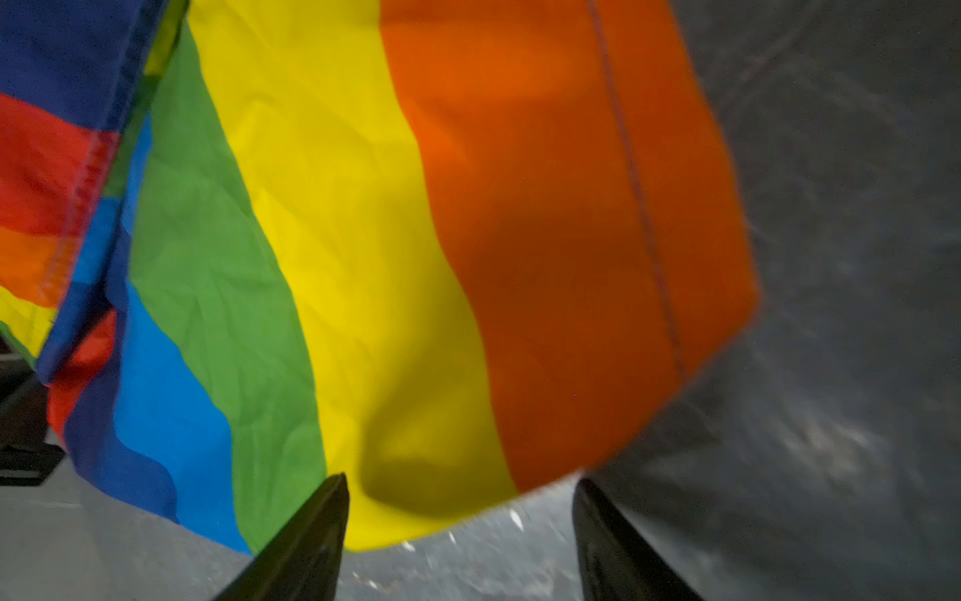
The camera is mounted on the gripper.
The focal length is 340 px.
The TCP must translate sideways to align with the fabric at 412,268, by 1.4 cm left.
The forward offset of the fabric at 412,268 from the gripper's fingertips along the gripper's pointing direction is 2.9 cm.
